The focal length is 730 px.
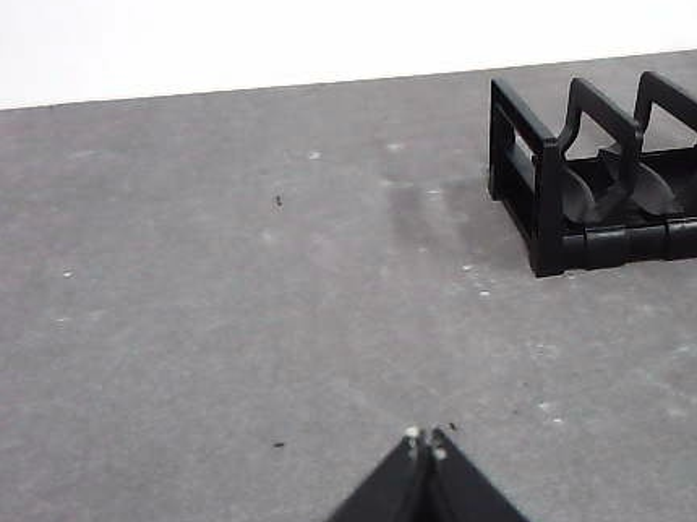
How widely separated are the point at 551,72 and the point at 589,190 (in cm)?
35.6

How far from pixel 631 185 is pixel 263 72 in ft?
1.476

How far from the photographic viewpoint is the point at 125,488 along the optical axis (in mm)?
291

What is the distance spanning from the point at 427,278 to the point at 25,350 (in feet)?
0.675

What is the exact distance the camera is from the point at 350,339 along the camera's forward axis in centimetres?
36.3

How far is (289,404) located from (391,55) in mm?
507

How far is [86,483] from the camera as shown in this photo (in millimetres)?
295

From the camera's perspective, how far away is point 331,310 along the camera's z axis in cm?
38.6

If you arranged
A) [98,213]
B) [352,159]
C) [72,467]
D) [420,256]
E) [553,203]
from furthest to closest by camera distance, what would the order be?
[352,159]
[98,213]
[420,256]
[553,203]
[72,467]

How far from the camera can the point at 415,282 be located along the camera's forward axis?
0.404m

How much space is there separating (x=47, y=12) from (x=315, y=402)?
1.754 ft

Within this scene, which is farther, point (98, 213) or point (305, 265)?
point (98, 213)

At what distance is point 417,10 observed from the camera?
28.81 inches

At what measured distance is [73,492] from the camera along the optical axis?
11.51 inches

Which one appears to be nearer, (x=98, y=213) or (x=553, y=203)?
(x=553, y=203)

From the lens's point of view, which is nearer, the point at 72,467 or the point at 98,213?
the point at 72,467

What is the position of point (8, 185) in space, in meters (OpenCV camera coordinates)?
(-0.243, -0.053, 0.567)

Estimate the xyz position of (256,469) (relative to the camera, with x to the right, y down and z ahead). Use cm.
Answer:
(-3.6, 8.3, 29.2)

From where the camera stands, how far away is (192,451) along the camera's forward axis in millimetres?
304

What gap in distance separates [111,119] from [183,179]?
6.71 inches

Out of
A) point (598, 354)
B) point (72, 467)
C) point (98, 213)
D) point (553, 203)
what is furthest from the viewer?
point (98, 213)

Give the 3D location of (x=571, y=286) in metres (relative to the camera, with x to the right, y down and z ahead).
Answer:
(0.120, 0.013, 0.386)

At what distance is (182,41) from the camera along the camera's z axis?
724 millimetres
